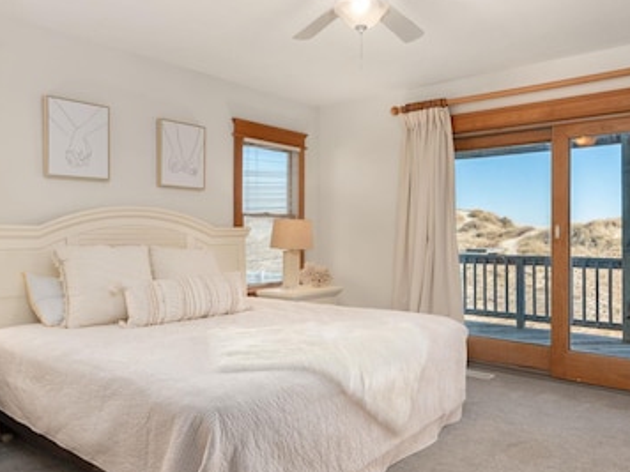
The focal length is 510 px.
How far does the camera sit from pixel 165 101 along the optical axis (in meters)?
3.97

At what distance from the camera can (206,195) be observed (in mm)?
4255

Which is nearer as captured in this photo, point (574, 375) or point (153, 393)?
point (153, 393)

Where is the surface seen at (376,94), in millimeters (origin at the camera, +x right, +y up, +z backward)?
(593, 1362, -4832)

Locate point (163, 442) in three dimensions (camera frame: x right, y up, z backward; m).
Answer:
(-0.49, -0.67, -1.70)

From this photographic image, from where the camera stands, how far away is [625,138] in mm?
3596

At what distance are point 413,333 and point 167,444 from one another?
1408 millimetres

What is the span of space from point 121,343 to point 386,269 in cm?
292

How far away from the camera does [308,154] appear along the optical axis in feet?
17.2

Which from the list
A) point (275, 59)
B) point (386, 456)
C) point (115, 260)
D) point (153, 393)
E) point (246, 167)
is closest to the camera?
point (153, 393)

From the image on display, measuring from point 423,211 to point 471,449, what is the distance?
2.19 meters

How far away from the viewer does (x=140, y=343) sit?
7.95 feet

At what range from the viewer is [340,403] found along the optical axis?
2053mm

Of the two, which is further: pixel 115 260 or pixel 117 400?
pixel 115 260

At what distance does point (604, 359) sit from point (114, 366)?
3.38 metres

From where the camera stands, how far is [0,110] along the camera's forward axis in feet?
10.2

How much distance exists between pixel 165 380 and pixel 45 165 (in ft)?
6.88

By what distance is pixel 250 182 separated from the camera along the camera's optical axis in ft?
15.5

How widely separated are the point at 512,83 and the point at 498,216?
1109 millimetres

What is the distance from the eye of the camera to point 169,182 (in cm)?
396

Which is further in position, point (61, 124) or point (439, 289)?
point (439, 289)

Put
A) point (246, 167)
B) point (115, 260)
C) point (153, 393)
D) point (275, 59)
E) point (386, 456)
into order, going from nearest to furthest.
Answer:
point (153, 393) < point (386, 456) < point (115, 260) < point (275, 59) < point (246, 167)

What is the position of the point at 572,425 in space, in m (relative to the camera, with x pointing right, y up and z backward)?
(1.54, -1.12, -3.00)
